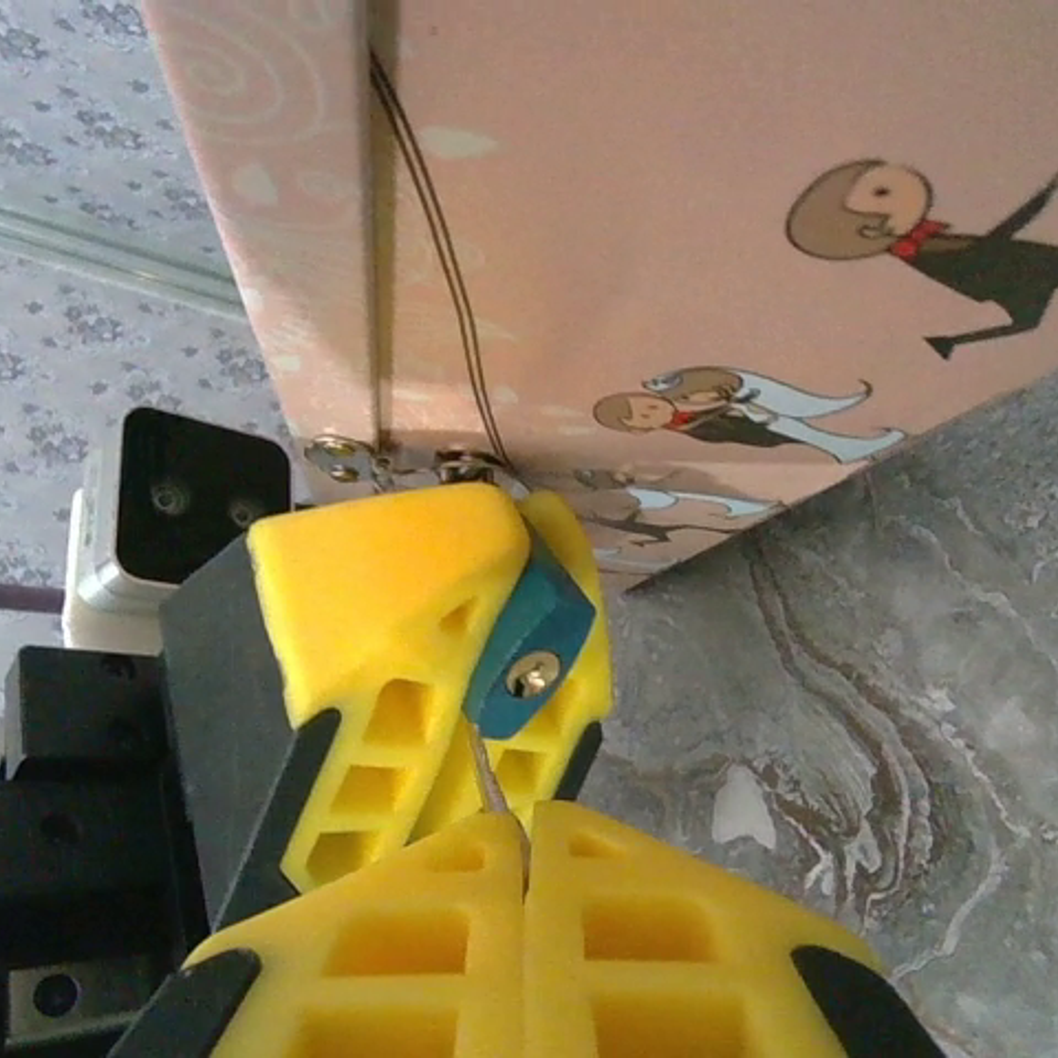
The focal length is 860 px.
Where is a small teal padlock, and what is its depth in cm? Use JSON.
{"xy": [536, 629], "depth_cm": 11.5}
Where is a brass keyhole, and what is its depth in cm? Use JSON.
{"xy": [532, 677], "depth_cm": 12.0}
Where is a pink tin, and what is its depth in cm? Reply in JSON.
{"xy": [730, 221], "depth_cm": 6.9}
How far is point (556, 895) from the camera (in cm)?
7.2
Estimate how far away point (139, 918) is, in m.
0.137
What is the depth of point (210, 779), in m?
0.124
